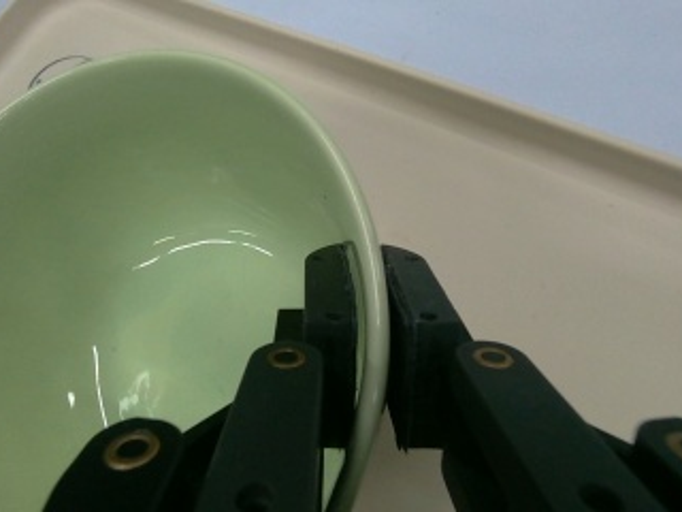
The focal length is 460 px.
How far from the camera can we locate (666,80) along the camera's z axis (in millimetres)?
143

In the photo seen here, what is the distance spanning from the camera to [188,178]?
0.352 feet

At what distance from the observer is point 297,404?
0.059 meters

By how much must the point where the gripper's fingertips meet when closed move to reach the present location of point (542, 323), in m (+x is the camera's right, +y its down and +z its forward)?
(0.050, 0.012, 0.013)

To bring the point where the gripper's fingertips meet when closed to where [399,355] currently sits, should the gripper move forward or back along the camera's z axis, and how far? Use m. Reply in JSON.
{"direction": "back", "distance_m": 0.036}

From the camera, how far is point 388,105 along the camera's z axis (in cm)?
15.7

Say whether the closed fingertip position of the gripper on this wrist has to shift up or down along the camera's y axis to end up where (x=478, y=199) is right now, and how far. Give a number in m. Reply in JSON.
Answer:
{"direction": "up", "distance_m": 0.023}

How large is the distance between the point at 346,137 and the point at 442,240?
1.92 inches

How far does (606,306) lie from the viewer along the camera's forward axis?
124 mm

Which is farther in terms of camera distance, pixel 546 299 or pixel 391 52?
pixel 391 52

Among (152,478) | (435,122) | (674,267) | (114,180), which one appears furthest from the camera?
(435,122)

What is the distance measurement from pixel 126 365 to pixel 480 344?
0.108m

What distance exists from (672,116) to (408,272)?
107 millimetres

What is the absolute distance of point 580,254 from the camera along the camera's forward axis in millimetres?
130

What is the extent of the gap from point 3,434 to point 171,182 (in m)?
0.067

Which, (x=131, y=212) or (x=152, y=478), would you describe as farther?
(x=131, y=212)

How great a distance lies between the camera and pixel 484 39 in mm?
161

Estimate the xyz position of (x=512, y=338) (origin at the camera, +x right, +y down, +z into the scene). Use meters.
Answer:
(0.046, 0.022, 0.126)

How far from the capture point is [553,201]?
0.136 meters

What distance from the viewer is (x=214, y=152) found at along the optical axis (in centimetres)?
9.7

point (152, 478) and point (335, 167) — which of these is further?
point (335, 167)

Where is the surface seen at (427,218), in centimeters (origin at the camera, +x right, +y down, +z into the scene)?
(2.6, -1.1, 14.2)

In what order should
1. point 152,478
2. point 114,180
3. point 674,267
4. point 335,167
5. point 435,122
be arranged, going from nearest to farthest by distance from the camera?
1. point 152,478
2. point 335,167
3. point 114,180
4. point 674,267
5. point 435,122

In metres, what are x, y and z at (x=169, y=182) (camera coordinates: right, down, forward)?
(-0.041, -0.018, 0.108)

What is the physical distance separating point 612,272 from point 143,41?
0.196 meters

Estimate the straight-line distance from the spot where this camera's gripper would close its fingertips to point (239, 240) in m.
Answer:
0.043

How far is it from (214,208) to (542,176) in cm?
9.5
